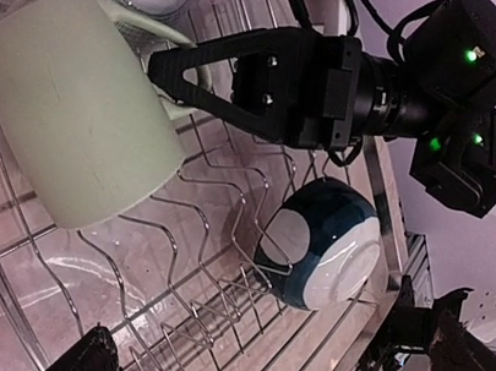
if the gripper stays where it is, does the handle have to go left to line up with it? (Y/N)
N
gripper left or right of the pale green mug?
right
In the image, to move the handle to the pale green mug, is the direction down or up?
down
